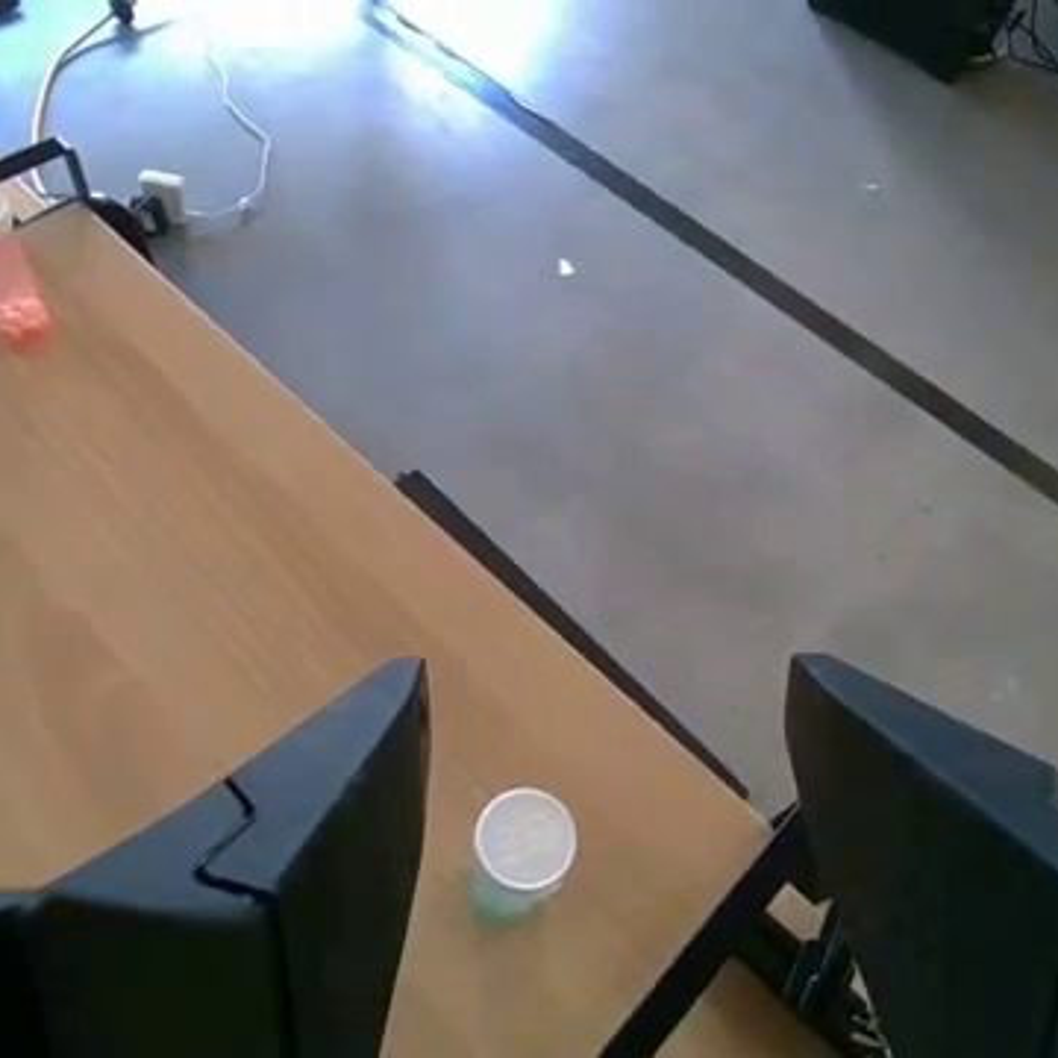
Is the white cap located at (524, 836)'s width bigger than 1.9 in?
no
